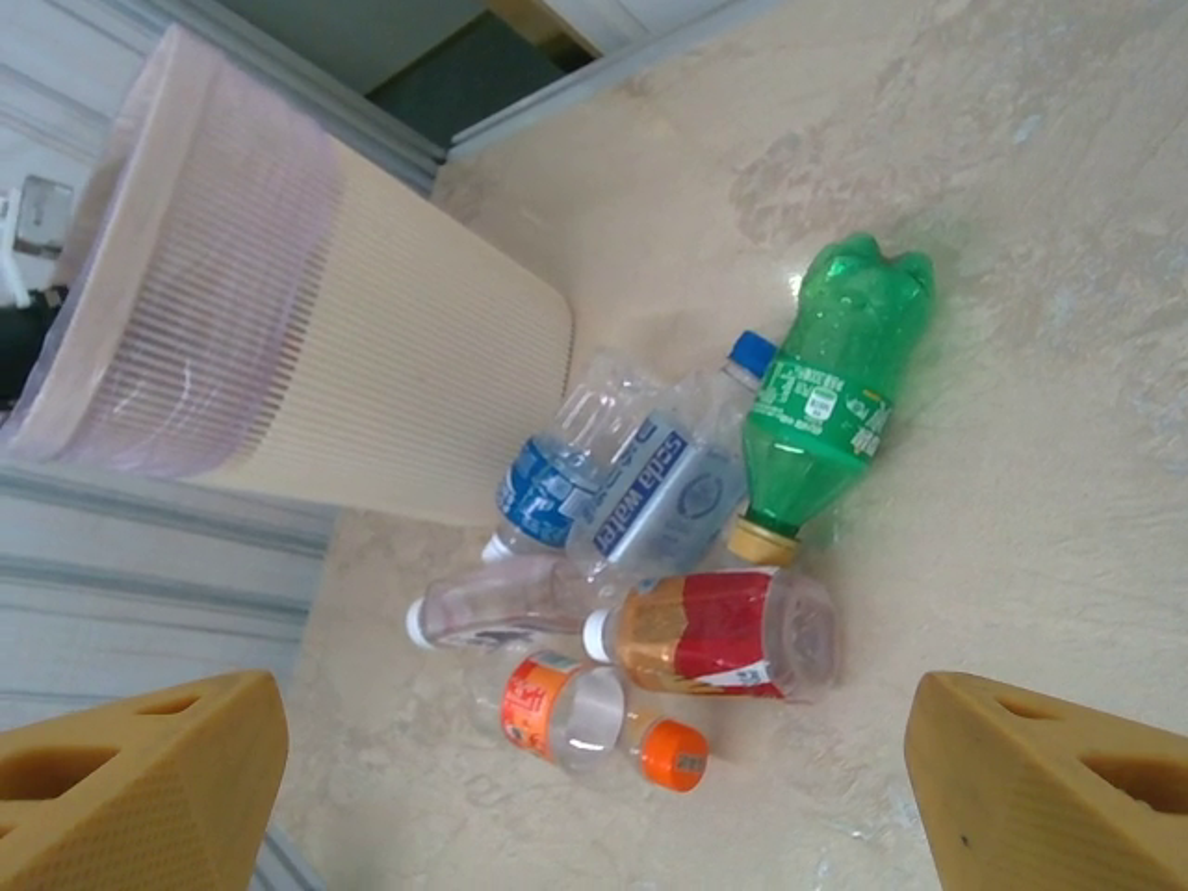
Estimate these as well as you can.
Panning which way, right or left, would be a mistake if you want the green bottle at (830, 385) centred in the shot?
[1] left
[2] right
Answer: [1] left
If the photo were rotated 180 degrees, which side would the green bottle at (830, 385) end up on, right or left?
[1] right
[2] left
Answer: [2] left
